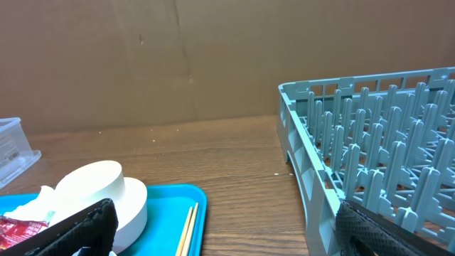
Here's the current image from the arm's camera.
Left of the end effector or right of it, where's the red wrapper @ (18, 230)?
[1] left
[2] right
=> 1
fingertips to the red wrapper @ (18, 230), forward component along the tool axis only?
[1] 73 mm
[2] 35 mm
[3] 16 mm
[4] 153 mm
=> 4
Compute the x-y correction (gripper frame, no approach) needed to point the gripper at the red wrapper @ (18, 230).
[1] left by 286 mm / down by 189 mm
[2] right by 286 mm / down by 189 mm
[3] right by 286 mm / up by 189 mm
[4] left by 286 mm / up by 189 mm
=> 1
